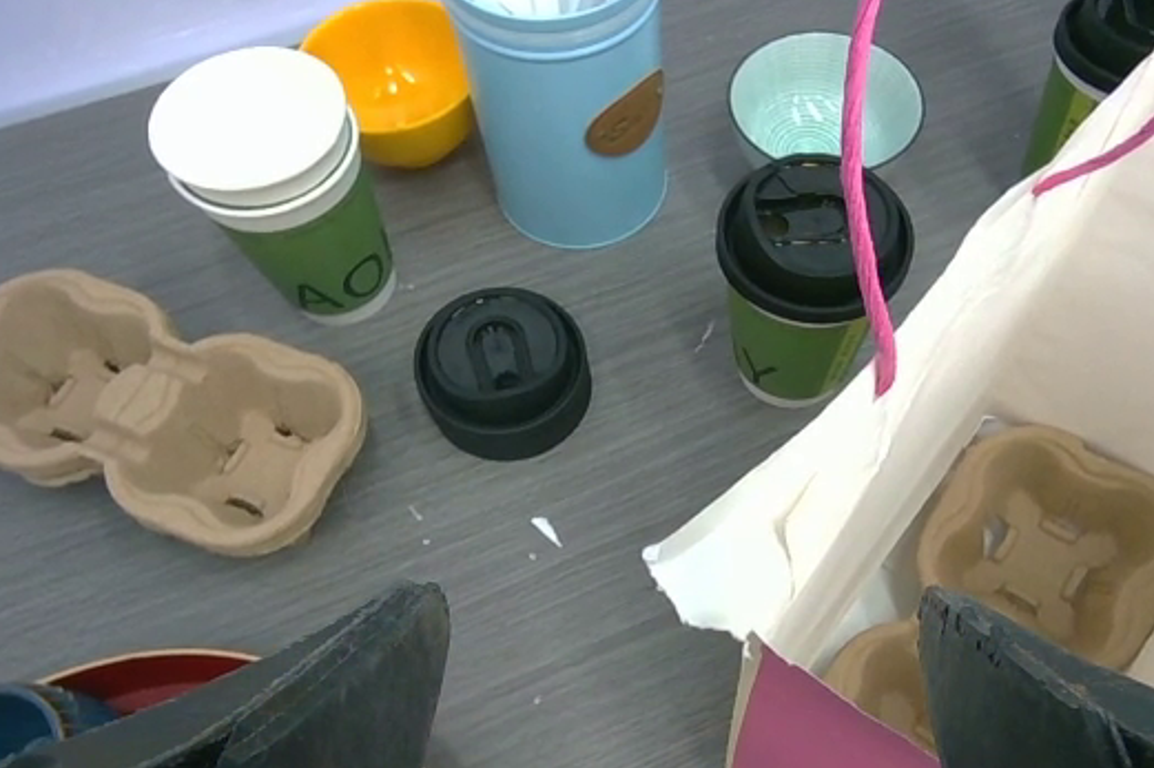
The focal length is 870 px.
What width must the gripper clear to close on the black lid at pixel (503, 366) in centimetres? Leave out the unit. 8.6
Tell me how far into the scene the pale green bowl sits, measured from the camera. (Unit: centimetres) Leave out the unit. 52.6
